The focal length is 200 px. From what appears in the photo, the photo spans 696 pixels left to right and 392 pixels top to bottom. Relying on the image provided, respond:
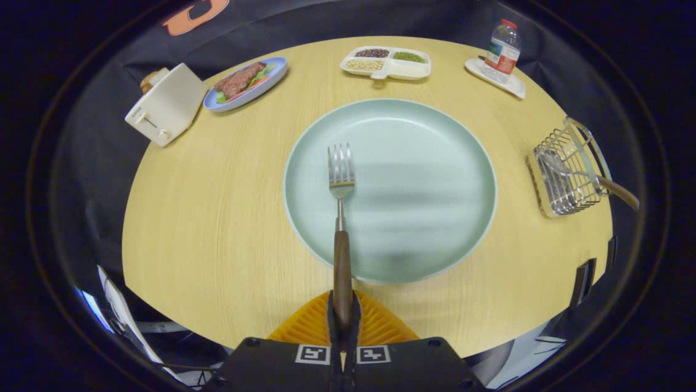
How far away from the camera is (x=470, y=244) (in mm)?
142

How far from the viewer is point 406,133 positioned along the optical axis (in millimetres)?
212

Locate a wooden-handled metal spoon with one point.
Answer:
(620, 193)

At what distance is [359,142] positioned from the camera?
21.5cm

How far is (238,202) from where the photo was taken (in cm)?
21.8

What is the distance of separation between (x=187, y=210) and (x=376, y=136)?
295 mm

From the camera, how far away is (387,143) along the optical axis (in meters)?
0.211

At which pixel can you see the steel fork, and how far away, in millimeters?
(341, 226), 162 millimeters

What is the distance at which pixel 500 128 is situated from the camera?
0.212m

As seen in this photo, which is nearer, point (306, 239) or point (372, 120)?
point (306, 239)

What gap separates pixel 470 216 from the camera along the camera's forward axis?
16.2 centimetres

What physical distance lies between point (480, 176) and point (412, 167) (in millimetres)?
75

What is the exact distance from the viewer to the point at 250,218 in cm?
20.7

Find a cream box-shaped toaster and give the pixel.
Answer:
[165,102]

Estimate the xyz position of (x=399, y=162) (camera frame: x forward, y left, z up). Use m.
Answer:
(0.201, -0.053, 0.040)

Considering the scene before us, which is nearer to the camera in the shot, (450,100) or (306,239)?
(306,239)

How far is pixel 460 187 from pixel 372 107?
144mm

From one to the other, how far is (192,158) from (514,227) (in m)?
0.495

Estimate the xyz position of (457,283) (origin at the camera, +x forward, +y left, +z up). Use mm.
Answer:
(149, -104, -93)

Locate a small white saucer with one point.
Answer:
(511, 86)
